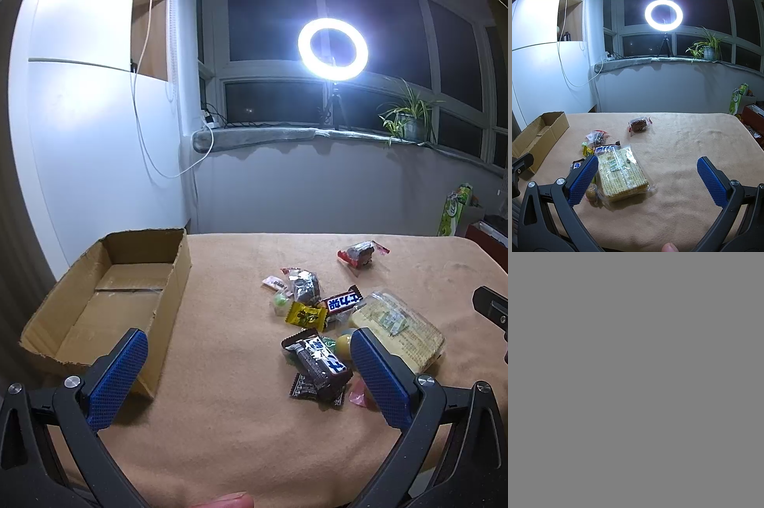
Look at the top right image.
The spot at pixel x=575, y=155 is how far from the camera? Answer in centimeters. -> 29.1 cm.
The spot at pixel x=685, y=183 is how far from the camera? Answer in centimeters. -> 20.0 cm.
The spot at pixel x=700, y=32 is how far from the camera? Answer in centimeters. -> 99.5 cm.
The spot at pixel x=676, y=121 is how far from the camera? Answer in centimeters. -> 38.9 cm.
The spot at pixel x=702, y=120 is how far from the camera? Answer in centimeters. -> 37.6 cm.
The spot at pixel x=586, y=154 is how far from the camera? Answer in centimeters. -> 28.6 cm.
